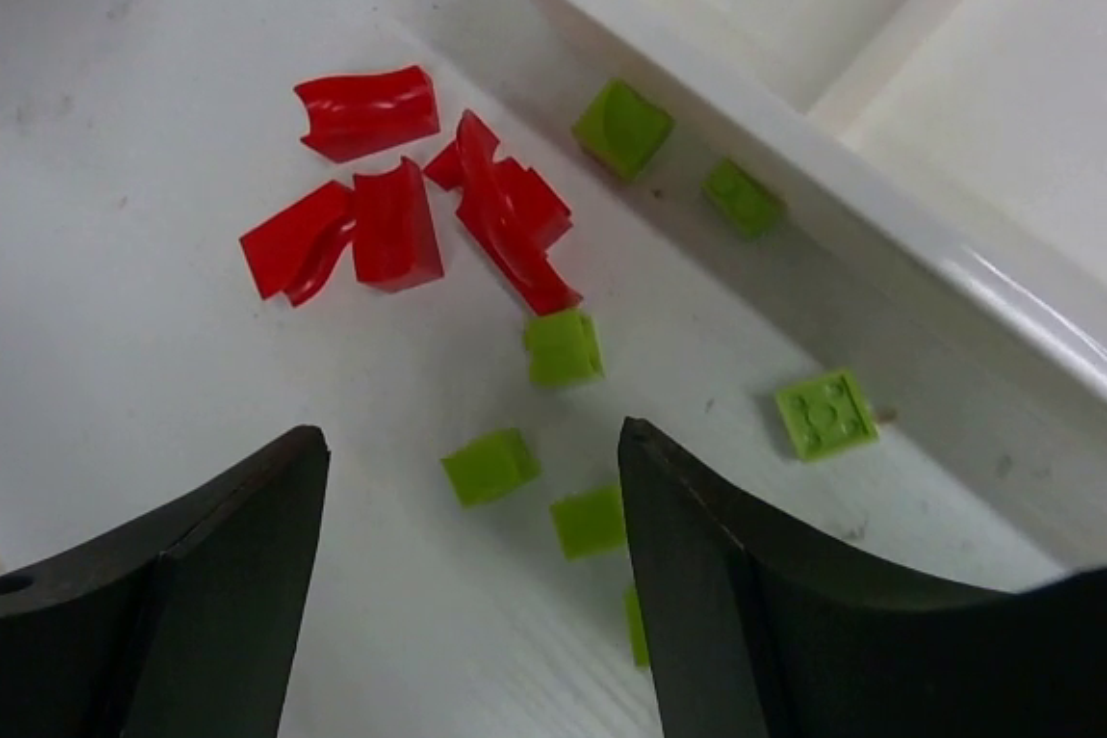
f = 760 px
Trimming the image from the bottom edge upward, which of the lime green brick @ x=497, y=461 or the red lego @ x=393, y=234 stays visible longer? The red lego
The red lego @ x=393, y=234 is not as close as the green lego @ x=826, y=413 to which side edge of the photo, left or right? Right
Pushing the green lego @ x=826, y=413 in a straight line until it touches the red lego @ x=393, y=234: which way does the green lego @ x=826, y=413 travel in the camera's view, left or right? Left
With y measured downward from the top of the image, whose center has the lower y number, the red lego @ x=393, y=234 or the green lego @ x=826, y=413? The red lego
